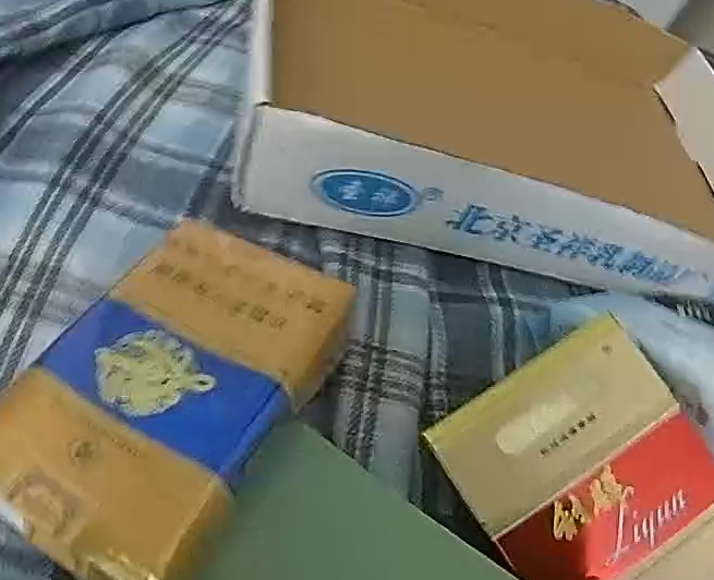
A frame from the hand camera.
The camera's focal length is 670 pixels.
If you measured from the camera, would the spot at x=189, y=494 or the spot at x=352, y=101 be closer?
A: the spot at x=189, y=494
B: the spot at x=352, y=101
A
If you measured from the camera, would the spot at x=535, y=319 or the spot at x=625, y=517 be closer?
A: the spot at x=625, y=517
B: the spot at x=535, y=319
A
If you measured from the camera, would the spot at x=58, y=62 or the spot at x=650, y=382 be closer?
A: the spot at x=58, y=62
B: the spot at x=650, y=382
B
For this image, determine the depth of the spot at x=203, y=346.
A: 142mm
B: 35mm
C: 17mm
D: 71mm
A
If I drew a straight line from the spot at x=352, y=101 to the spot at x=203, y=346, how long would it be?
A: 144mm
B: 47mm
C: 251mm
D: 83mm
A
